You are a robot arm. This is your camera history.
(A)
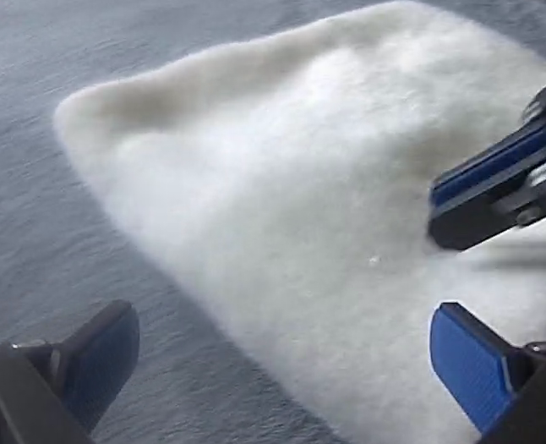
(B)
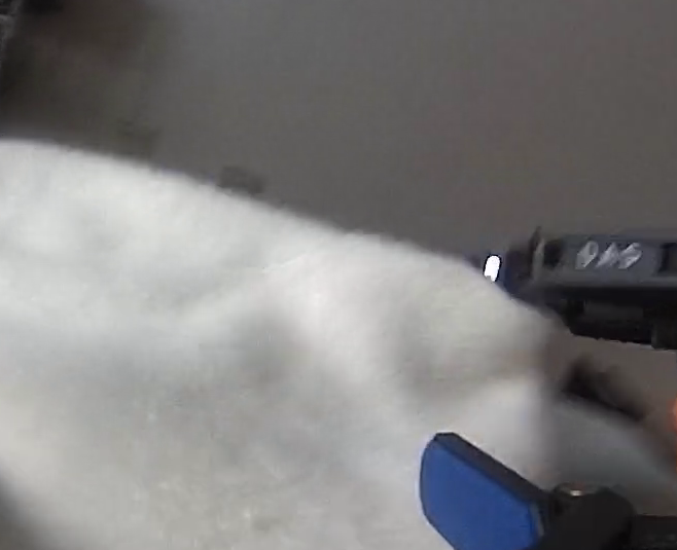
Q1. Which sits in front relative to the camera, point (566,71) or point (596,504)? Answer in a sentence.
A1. It looks like point (596,504) is nearer.

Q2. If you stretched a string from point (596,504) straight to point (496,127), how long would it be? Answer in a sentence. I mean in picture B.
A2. I get 147.2 cm.

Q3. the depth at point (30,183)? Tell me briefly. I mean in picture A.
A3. 31.5 cm from the camera.

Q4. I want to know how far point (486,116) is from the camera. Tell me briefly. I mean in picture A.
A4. Depth: 27.6 cm.

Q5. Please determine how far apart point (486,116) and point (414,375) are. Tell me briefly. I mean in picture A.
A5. Roughly 13.9 cm.

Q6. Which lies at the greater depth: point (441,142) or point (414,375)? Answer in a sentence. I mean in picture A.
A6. Point (441,142) sits farther back.

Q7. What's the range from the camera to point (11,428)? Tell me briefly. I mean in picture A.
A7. About 7.6 cm from the camera.

